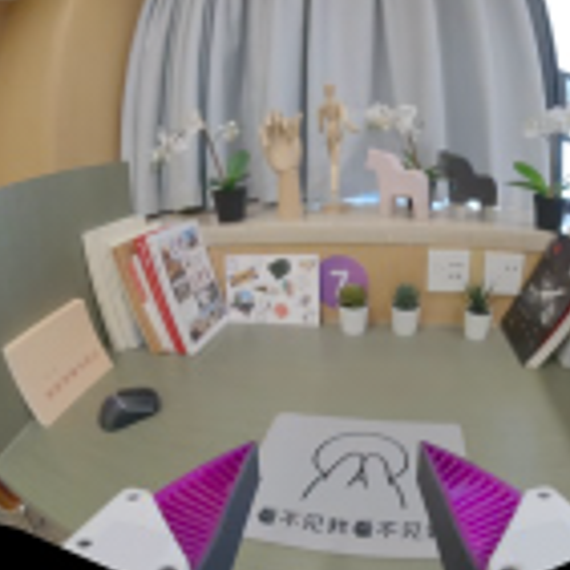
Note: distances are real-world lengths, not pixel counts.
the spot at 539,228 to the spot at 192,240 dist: 73.4 cm
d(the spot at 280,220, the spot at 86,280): 43.3 cm
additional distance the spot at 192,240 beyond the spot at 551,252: 18.6 cm
